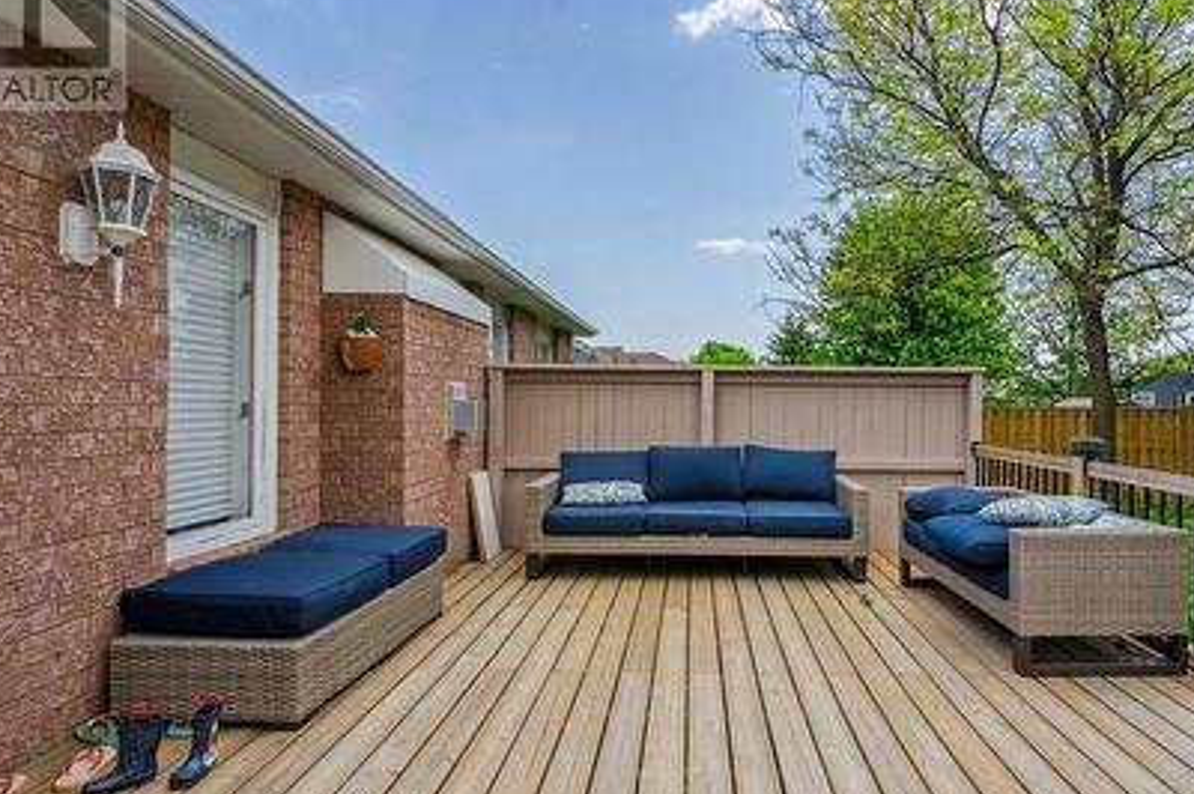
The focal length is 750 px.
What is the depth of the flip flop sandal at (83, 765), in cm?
245.3
